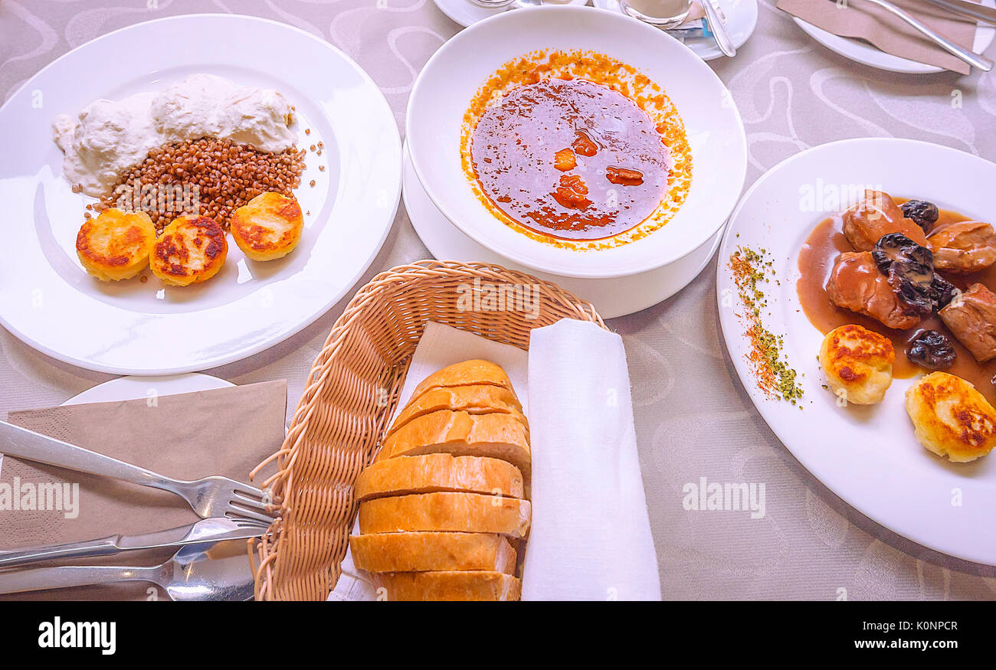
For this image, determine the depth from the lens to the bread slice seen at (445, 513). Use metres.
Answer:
0.394m
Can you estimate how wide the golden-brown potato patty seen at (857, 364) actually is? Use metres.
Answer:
0.054m
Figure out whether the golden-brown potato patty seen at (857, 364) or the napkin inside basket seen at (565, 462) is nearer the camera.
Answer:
The napkin inside basket
